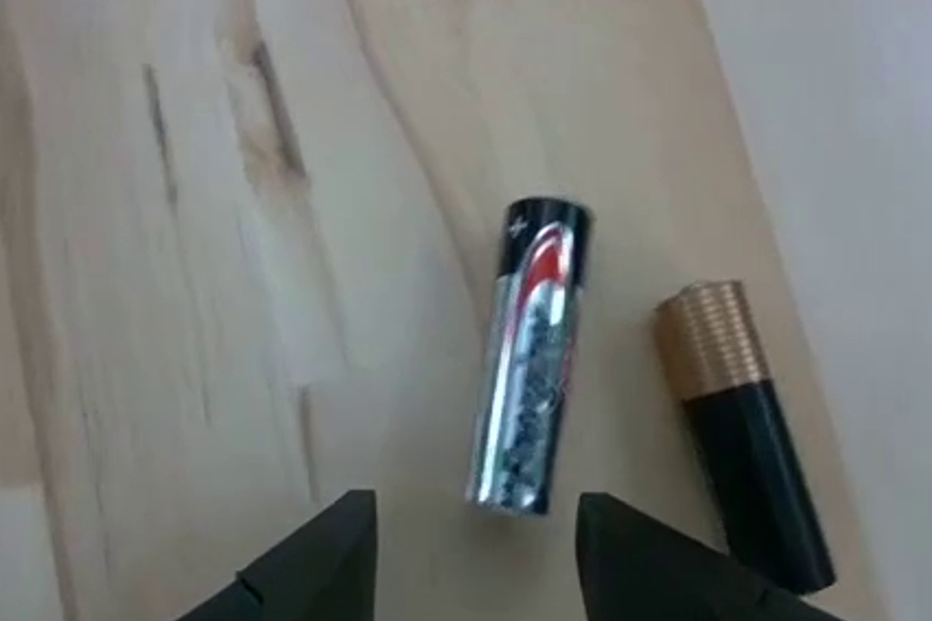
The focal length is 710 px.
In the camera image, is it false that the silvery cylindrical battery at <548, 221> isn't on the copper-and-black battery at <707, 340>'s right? No
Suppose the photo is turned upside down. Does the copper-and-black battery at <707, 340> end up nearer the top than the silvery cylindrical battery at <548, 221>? Yes
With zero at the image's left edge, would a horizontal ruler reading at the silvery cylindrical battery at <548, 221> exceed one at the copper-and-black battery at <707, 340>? No
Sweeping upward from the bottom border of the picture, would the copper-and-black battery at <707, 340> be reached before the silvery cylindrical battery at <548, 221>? Yes
